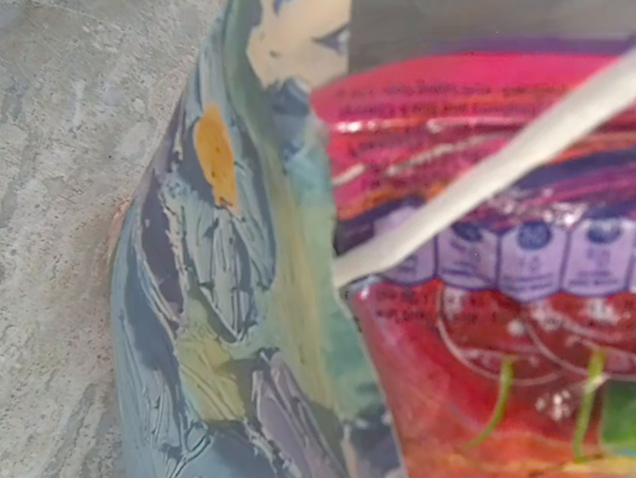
(1) How far is pixel (590, 318) from me, looking through this camera?
1) 7.2 cm
2) 3.9 cm
3) 1.1 cm
4) 2.1 cm
Solution: 1
(2) How far is pixel (132, 103) from me, looking through this camera?
1) 34.1 cm
2) 8.3 cm
3) 69.2 cm
4) 16.8 cm
Solution: 1
(3) How far is pixel (624, 248) from me, looking through this camera?
1) 6.8 cm
2) 3.8 cm
3) 2.2 cm
4) 1.2 cm
Solution: 1
